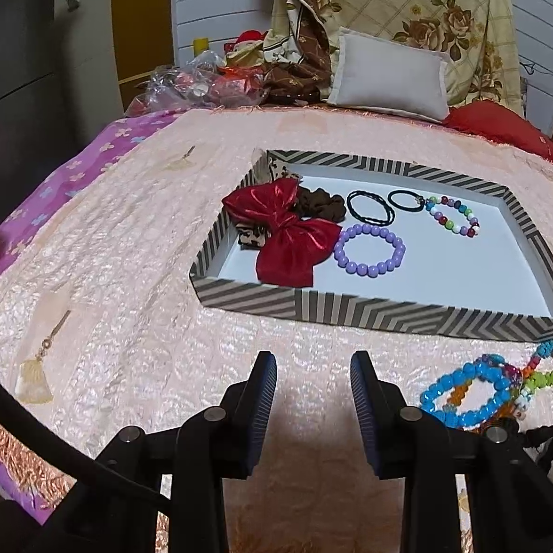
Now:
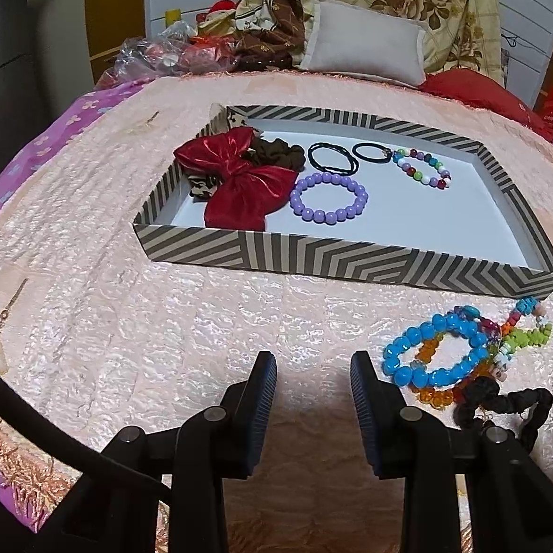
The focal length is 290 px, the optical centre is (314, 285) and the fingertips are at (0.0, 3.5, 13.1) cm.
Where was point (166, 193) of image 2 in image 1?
[217, 242]
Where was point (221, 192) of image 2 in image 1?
[271, 245]
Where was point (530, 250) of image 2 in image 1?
[551, 296]
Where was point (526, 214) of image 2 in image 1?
[548, 260]
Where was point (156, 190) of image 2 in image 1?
[208, 239]
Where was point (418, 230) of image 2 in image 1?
[452, 287]
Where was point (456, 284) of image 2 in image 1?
[484, 334]
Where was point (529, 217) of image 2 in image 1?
[550, 263]
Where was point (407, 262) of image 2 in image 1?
[443, 318]
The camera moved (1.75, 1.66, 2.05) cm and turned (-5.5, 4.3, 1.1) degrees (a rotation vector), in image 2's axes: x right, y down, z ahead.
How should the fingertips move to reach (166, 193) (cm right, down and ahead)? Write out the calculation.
Same point in image 1: (217, 242)
Lens distortion: too large to triangulate
Estimated depth ≈ 20.1 cm
Right of the camera ≈ -11.8 cm
Down from the camera ≈ -7.3 cm
Offset = (right, down, depth) - fingertips = (-11.8, -7.3, 20.1) - (0.0, 3.5, 13.1) = (-11.8, -10.8, 7.0) cm
Between the fingers? no
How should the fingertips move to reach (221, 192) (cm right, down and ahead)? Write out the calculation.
Same point in image 1: (271, 245)
Lens distortion: too large to triangulate
Estimated depth ≈ 20.5 cm
Right of the camera ≈ -7.1 cm
Down from the camera ≈ -7.1 cm
Offset = (right, down, depth) - fingertips = (-7.1, -7.1, 20.5) - (0.0, 3.5, 13.1) = (-7.1, -10.6, 7.4) cm
Between the fingers? no
